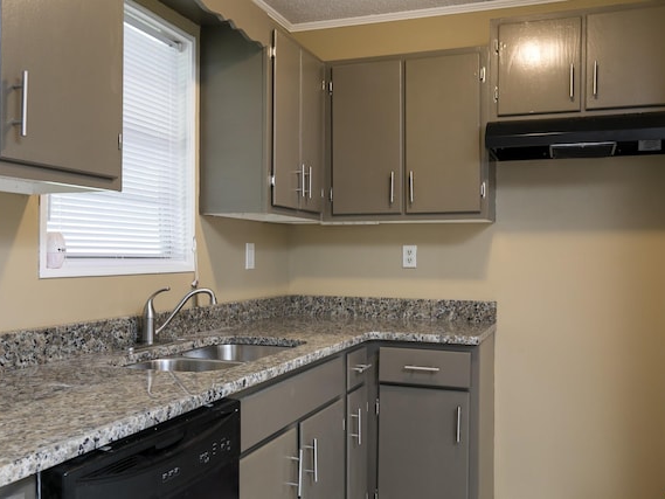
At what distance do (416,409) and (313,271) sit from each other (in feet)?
3.50

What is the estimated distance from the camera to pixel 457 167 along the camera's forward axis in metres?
2.84

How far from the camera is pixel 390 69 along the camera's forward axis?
294 centimetres

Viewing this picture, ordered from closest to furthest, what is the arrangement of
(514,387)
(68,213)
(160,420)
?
(160,420) → (68,213) → (514,387)

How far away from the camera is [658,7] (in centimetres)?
252

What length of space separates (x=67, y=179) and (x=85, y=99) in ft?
0.69

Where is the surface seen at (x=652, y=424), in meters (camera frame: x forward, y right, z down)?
(2.82, 1.42, 0.78)

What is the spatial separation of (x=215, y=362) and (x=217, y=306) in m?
0.61

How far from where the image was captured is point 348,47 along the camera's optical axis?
3.32m

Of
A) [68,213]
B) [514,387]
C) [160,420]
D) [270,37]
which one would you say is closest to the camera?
[160,420]

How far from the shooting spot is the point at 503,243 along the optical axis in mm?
3065

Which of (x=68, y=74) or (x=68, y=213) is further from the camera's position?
(x=68, y=213)

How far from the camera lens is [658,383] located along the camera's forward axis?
9.23ft

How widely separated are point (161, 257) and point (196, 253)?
187 mm

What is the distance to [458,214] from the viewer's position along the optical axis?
112 inches

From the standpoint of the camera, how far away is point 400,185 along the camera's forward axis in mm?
2938

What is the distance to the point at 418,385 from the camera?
104 inches

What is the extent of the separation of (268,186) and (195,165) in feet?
1.11

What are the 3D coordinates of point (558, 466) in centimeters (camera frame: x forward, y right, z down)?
(298, 106, 102)

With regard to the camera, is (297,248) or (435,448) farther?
(297,248)

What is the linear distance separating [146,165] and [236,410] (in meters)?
1.18

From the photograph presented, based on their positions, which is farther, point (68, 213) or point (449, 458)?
point (449, 458)

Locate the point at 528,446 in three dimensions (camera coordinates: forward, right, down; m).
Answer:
(3.03, 0.94, 0.94)
